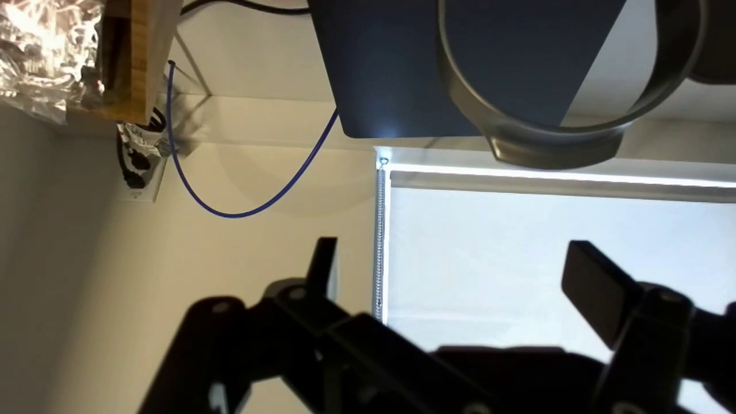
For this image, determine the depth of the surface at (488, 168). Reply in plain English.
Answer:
The distance between the camera and the surface at (488, 168) comes out to 90 centimetres.
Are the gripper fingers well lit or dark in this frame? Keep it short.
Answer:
Dark, nearly silhouetted
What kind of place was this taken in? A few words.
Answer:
Indoors, by a window with a shade
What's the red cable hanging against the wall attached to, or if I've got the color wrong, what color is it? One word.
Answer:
Blue
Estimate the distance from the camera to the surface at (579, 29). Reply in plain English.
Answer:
The z-distance from the camera to the surface at (579, 29) is 28 centimetres.
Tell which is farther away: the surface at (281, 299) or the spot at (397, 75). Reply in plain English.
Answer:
When the surface at (281, 299) and the spot at (397, 75) are compared by camera distance, the farther is the spot at (397, 75).
